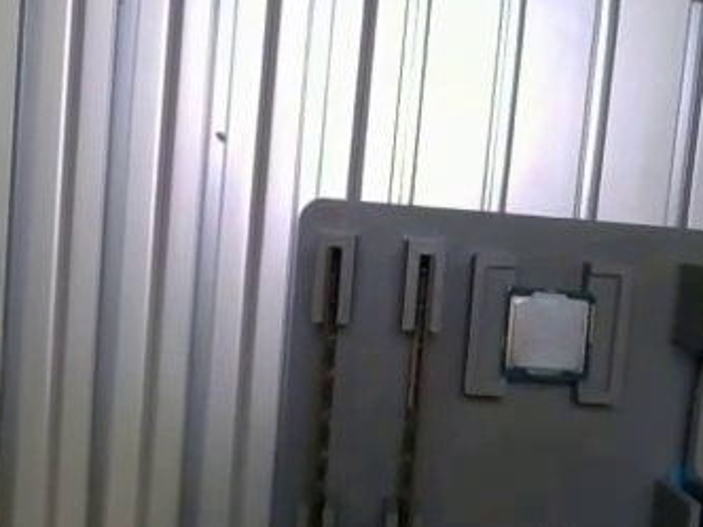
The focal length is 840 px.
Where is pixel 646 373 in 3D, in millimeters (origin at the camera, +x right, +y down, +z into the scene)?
(124, 46, 345)

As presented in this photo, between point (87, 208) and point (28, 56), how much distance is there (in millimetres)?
66

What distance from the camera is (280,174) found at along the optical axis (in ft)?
1.166

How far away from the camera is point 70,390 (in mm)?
359

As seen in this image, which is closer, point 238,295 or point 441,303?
point 441,303

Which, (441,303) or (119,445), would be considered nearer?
(441,303)

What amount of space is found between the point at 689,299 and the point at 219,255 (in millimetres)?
194

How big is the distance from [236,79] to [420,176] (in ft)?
0.283

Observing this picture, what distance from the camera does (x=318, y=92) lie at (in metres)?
0.355

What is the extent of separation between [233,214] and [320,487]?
4.73 inches

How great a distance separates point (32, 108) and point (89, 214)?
0.161ft

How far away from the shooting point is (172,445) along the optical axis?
358 millimetres

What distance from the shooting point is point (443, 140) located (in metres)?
0.354

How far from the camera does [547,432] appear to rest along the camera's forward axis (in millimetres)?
347

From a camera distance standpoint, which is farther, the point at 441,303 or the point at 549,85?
the point at 549,85

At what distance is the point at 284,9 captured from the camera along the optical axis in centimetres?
35.4

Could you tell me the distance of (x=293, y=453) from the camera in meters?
0.350

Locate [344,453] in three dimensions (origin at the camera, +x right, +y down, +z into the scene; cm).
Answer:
(-0.3, 8.0, 34.8)

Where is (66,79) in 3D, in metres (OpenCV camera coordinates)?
(-0.118, -0.076, 0.356)

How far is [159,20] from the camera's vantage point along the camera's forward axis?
0.355m

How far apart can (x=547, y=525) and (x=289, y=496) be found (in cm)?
11.1
